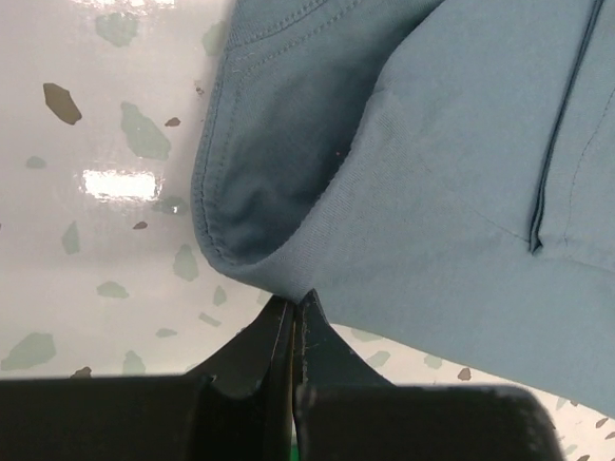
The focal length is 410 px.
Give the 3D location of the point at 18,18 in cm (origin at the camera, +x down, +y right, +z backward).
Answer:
(-6.4, -8.7, -12.4)

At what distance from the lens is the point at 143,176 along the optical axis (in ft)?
0.498

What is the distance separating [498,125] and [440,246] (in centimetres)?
5.8

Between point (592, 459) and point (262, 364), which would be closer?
point (262, 364)

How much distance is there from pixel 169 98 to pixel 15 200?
6.5cm

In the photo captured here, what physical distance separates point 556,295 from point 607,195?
60mm

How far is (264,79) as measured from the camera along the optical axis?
0.465ft

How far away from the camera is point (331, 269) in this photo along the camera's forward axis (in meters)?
0.167

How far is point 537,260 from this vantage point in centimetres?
21.2

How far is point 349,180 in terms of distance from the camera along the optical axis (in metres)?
0.154

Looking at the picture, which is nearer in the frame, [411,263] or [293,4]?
[293,4]

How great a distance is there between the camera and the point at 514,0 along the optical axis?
15.1 centimetres

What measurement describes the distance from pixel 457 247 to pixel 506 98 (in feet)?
0.224

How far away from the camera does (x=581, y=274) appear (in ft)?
0.739

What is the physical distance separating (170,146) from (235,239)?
0.136 ft

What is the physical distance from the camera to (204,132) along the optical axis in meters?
0.143

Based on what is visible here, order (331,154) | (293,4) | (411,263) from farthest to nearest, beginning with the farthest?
(411,263) > (331,154) > (293,4)

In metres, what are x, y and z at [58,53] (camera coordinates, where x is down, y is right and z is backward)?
(-0.056, -0.078, -0.130)

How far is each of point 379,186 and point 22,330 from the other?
155mm

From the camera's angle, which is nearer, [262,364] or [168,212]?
[262,364]

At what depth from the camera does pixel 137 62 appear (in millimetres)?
136

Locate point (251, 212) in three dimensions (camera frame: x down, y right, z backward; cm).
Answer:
(-0.7, -2.0, -15.2)

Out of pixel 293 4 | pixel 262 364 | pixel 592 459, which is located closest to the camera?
pixel 262 364
